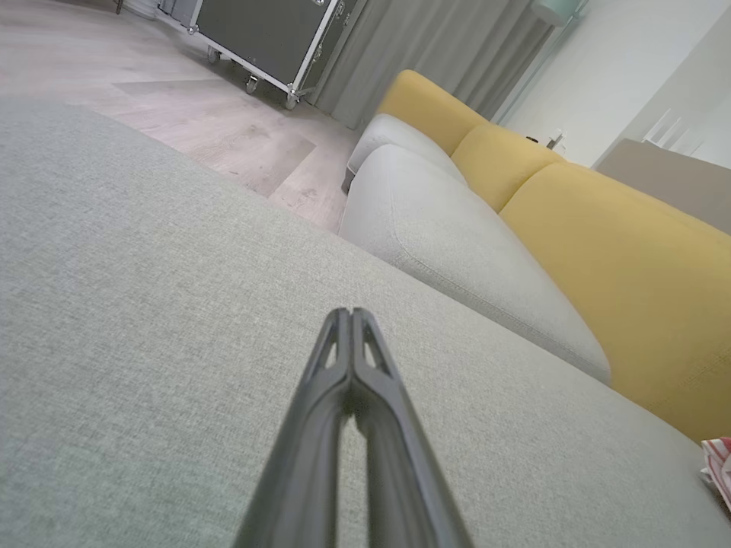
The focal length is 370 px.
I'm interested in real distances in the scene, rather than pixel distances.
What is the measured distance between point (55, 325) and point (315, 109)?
132.10 inches

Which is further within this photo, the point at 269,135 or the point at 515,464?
the point at 269,135

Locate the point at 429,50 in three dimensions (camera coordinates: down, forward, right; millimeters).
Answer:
(-1884, 3204, 537)

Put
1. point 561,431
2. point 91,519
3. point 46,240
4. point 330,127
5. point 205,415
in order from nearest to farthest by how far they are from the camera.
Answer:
point 91,519, point 205,415, point 46,240, point 561,431, point 330,127

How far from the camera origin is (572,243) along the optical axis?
1.150 meters

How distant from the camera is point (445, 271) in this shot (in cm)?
63.8

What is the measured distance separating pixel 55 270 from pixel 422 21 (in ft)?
11.971

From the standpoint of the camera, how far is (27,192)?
20.6 centimetres

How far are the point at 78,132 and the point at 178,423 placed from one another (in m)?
0.291

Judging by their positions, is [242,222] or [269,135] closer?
[242,222]

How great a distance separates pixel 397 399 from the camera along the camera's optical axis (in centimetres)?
7.2

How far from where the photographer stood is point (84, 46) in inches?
59.47

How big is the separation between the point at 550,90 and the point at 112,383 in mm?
3110

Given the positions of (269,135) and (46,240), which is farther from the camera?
(269,135)

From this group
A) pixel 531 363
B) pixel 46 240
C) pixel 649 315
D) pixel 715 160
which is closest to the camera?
pixel 46 240

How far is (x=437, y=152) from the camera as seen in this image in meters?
2.166

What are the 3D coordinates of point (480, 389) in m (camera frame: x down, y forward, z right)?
(0.091, 0.292, 0.090)

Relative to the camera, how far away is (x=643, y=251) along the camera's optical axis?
91.0 cm

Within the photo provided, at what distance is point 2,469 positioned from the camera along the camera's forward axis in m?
0.107

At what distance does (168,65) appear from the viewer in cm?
192.4

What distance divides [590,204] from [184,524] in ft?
4.371

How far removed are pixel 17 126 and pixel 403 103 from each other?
2.670 meters

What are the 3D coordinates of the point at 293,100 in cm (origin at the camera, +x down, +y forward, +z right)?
(-117.2, 253.1, -48.9)
